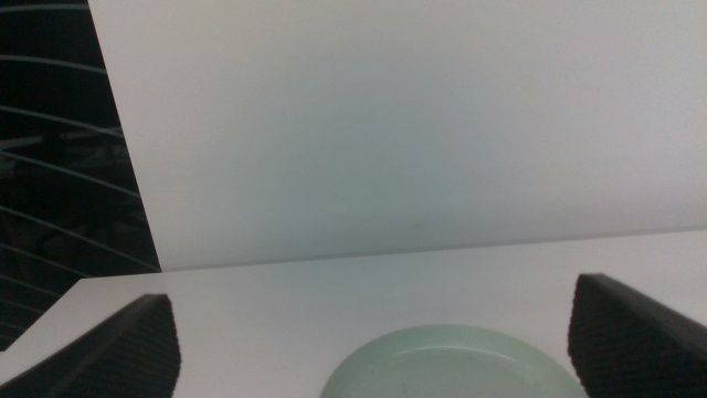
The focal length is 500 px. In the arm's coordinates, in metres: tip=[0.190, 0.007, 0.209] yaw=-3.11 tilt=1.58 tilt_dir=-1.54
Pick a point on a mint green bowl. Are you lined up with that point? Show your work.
Mint green bowl: pixel (453, 363)
Where the gripper would land if lowered straight down: below the picture
Error right in the picture ≈ 0.063 m
Error up in the picture ≈ 0.225 m
Picture right, in the arm's axes = (cos(yaw), sin(yaw)) = (cos(-3.11), sin(-3.11)) = (-1.000, -0.032)
Picture up, in the arm's axes = (-sin(yaw), cos(yaw)) = (0.032, -1.000)
Move = error right · picture right + error up · picture up = 0.063 · (-1.000, -0.032) + 0.225 · (0.032, -1.000) = (-0.056, -0.227) m
Goal = tip + move = (0.190, 0.007) + (-0.056, -0.227) = (0.134, -0.220) m
Distance to move = √((-0.056)² + (-0.227)²) = 0.234 m
Lined up (within 0.02 m)? 0.234 ≥ 0.02, so no
